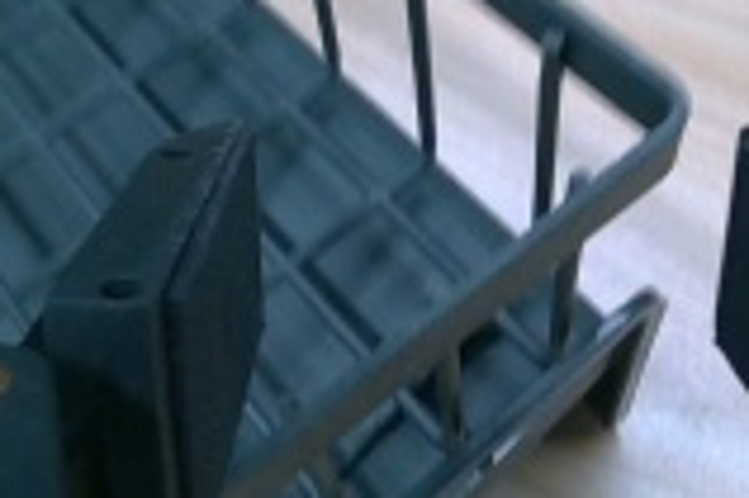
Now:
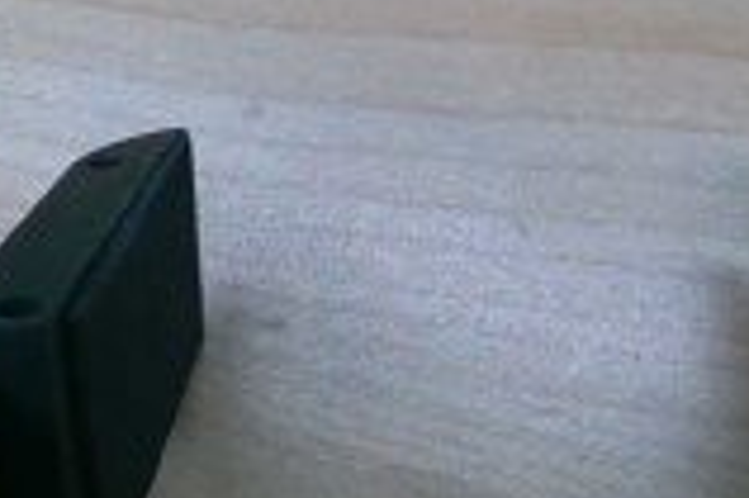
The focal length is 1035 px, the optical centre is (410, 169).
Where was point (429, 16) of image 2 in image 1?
out of view
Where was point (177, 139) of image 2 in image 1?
on the gripper
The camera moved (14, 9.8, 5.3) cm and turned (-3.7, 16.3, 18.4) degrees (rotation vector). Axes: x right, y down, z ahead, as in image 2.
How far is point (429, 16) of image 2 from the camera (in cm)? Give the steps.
In image 1: out of view, so can't triangulate
Estimated depth ≈ 12.5 cm
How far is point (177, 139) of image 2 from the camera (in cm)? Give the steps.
In image 1: it moves with the camera, so can't triangulate
Estimated depth ≈ 8.8 cm
